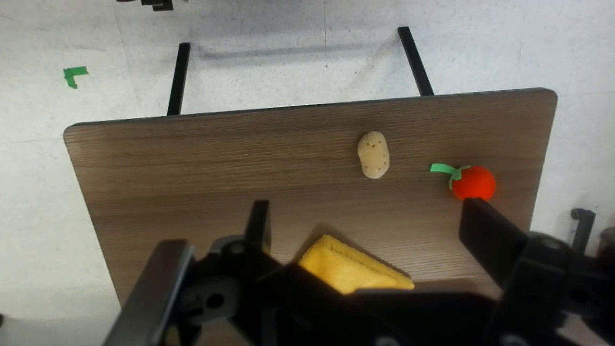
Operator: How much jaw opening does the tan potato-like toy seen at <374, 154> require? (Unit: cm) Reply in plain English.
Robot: The width across the tan potato-like toy seen at <374, 154> works out to 3.8 centimetres.
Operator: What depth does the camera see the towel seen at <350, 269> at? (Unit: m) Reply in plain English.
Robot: Relative to the camera, the towel seen at <350, 269> sits at a depth of 0.516 metres.
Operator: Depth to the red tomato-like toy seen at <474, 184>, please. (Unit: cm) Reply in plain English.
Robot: The red tomato-like toy seen at <474, 184> lies at roughly 44.9 centimetres from the camera.
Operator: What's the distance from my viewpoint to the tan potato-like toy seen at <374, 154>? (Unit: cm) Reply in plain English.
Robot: Measured from the camera, the tan potato-like toy seen at <374, 154> is 43.2 centimetres away.
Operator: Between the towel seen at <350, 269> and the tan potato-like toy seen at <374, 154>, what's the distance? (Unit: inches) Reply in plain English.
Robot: Measured in 3D, the distance from the towel seen at <350, 269> to the tan potato-like toy seen at <374, 154> is 7.2 inches.
